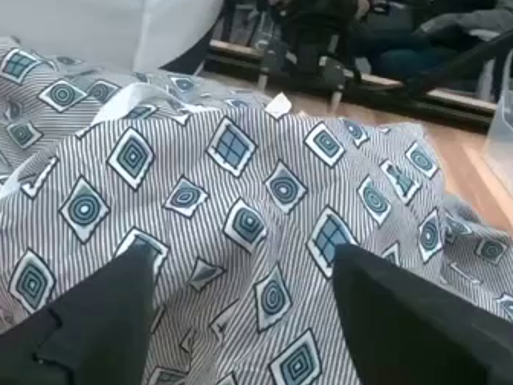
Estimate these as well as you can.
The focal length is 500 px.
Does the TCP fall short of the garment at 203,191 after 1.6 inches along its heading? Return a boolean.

True

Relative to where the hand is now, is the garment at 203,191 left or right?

Left

